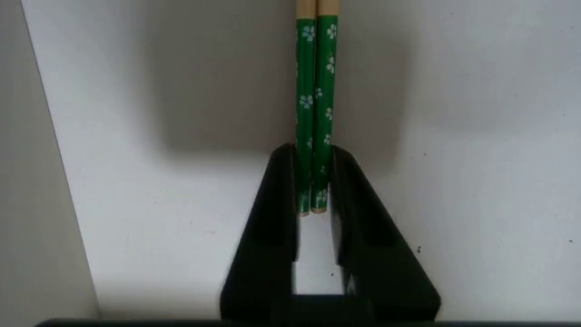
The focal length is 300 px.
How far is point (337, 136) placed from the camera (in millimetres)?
135

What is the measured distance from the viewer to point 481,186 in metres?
0.140

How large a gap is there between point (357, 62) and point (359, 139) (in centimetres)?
3.4

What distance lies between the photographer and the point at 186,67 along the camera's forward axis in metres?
0.120

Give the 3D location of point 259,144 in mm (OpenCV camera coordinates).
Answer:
(-14, -8, 136)

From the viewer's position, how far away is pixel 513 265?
159mm

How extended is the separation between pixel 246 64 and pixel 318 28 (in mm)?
34

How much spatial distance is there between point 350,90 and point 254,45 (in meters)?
0.043

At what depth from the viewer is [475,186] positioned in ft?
0.459

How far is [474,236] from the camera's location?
0.154 meters

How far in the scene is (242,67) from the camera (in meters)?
0.121

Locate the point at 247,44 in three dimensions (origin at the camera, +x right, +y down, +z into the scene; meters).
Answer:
(-0.016, -0.046, 0.117)

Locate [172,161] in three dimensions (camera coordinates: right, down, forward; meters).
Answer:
(-0.055, 0.000, 0.140)

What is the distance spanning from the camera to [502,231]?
15.2cm

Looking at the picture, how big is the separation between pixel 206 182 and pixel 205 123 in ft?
0.100

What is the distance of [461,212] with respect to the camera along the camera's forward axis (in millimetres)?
146
